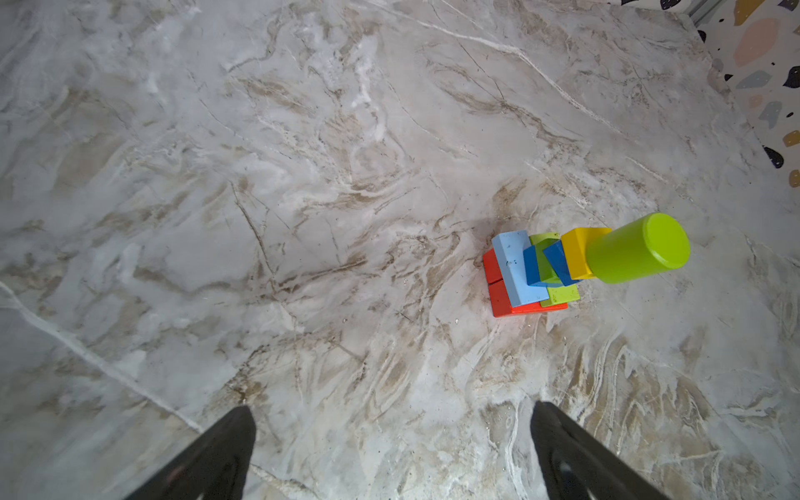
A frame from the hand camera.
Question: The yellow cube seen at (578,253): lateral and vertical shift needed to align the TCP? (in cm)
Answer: Correction is 12.4 cm right and 0.9 cm up.

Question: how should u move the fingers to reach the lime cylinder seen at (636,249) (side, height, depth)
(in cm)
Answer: Go 13.3 cm right, 2.5 cm up and 7.6 cm forward.

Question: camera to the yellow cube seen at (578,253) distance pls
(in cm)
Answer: The camera is 18.7 cm from the yellow cube seen at (578,253).

